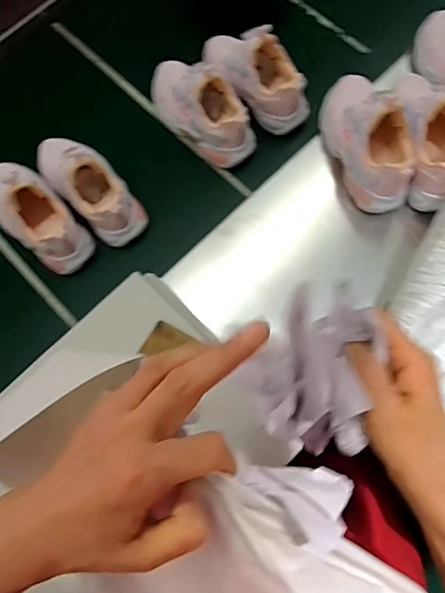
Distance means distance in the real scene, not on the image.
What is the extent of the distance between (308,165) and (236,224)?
13.6cm

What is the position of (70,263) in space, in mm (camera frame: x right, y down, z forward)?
(-214, -46, 632)

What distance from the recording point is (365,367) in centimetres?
27.5

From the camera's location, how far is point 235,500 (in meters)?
0.223

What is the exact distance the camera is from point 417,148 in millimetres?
568

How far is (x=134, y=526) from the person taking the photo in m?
0.211

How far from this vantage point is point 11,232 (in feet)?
2.054

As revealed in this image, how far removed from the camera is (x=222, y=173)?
669 mm

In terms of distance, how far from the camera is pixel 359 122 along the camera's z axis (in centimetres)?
58.0

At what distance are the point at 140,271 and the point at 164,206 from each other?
0.157 m

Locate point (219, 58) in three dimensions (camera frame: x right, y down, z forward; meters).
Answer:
(-0.006, -0.366, 0.707)

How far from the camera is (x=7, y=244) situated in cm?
66.0

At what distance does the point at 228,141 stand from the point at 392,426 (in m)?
0.488

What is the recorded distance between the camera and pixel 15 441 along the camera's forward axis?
251 mm

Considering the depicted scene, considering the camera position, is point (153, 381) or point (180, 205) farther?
point (180, 205)

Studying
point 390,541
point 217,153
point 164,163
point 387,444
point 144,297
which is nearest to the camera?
point 387,444

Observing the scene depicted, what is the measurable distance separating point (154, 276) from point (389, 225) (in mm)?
326

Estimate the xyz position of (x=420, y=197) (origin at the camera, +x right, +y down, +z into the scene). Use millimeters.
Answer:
(264, -132, 610)

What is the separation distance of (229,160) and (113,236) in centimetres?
20.1

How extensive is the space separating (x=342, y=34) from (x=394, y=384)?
2.230 ft

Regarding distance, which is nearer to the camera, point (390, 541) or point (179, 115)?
point (390, 541)

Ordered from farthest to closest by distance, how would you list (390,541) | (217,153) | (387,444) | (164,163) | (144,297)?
(164,163), (217,153), (144,297), (390,541), (387,444)

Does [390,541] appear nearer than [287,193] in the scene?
Yes
